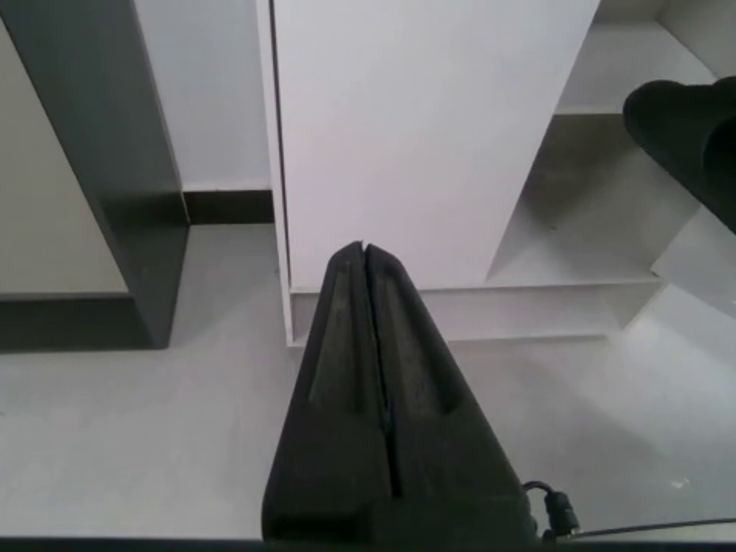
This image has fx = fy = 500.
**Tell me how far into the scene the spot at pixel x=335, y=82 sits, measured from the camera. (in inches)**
18.5

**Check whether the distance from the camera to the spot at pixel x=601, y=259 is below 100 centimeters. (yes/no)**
Yes.

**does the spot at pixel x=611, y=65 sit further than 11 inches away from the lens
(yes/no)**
Yes.

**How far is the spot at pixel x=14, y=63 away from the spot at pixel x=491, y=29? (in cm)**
42.1

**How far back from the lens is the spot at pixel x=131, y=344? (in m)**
0.770

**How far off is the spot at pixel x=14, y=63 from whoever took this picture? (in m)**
0.410

